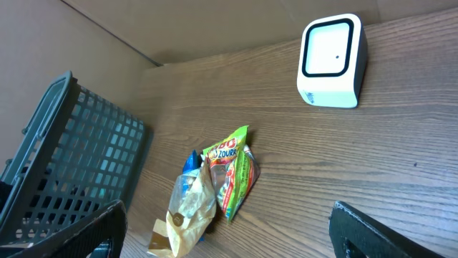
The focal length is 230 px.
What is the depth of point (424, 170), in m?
0.286
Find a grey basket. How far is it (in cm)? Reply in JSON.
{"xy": [72, 170], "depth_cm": 55.7}
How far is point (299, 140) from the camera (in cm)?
41.1
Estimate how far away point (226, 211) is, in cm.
42.8
